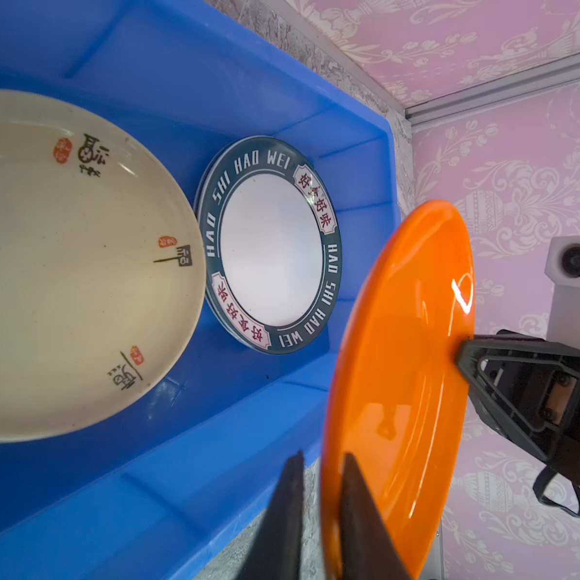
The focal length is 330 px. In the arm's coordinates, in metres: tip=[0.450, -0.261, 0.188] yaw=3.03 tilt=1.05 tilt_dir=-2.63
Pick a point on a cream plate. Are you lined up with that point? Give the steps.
Cream plate: pixel (34, 260)
Going straight down, the gripper lands at: (101, 395)
Offset right in the image: about -0.029 m
Offset up in the image: about 0.067 m
Image right, in the arm's axes = (cos(yaw), sin(yaw)) = (cos(3.03), sin(3.03)) = (-0.994, 0.111)
Image up, in the arm's axes = (-sin(yaw), cos(yaw)) = (-0.111, -0.994)
Move = offset right * image right + offset up * image up = -0.029 * (-0.994, 0.111) + 0.067 * (-0.111, -0.994) = (0.021, -0.070) m
New position = tip + move = (0.450, -0.261) + (0.021, -0.070) = (0.471, -0.331) m
Length of the move = sqrt(0.021^2 + (-0.070)^2) = 0.073 m
Lined up (within 0.02 m)? 0.073 >= 0.02, so no
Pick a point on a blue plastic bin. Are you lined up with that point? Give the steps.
Blue plastic bin: pixel (127, 498)
Going straight down, the gripper lands at: (101, 395)
Offset right in the image: about 0.011 m
Offset up in the image: about -0.053 m
Image right, in the arm's axes = (cos(yaw), sin(yaw)) = (cos(3.03), sin(3.03)) = (-0.994, 0.111)
Image up, in the arm's axes = (-sin(yaw), cos(yaw)) = (-0.111, -0.994)
Move = offset right * image right + offset up * image up = 0.011 * (-0.994, 0.111) + (-0.053) * (-0.111, -0.994) = (-0.005, 0.054) m
New position = tip + move = (0.450, -0.261) + (-0.005, 0.054) = (0.445, -0.207) m
Length of the move = sqrt((-0.005)^2 + 0.054^2) = 0.054 m
Lined up (within 0.02 m)? 0.054 >= 0.02, so no
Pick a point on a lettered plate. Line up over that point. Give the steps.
Lettered plate: pixel (266, 212)
Going straight down, the gripper lands at: (101, 395)
Offset right in the image: about 0.131 m
Offset up in the image: about 0.125 m
Image right, in the arm's axes = (cos(yaw), sin(yaw)) = (cos(3.03), sin(3.03)) = (-0.994, 0.111)
Image up, in the arm's axes = (-sin(yaw), cos(yaw)) = (-0.111, -0.994)
Move = offset right * image right + offset up * image up = 0.131 * (-0.994, 0.111) + 0.125 * (-0.111, -0.994) = (-0.144, -0.110) m
New position = tip + move = (0.450, -0.261) + (-0.144, -0.110) = (0.306, -0.371) m
Length of the move = sqrt((-0.144)^2 + (-0.110)^2) = 0.181 m
Lined up before the move (within 0.02 m)? 0.181 >= 0.02, so no
